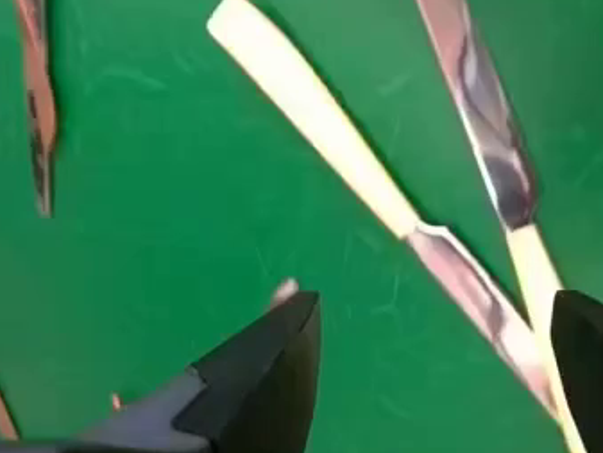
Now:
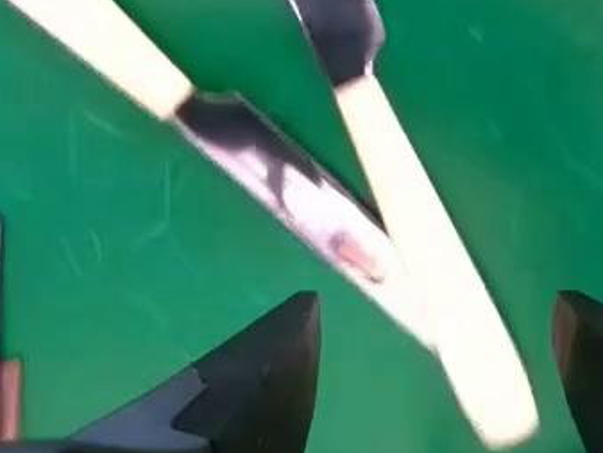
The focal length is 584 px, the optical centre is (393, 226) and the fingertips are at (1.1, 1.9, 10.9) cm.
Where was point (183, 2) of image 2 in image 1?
[425, 169]
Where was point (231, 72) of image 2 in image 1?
[448, 213]
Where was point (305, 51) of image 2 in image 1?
[493, 204]
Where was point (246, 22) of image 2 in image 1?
[460, 184]
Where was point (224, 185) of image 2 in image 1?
[434, 282]
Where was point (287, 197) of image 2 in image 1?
[472, 295]
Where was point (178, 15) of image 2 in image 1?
[421, 176]
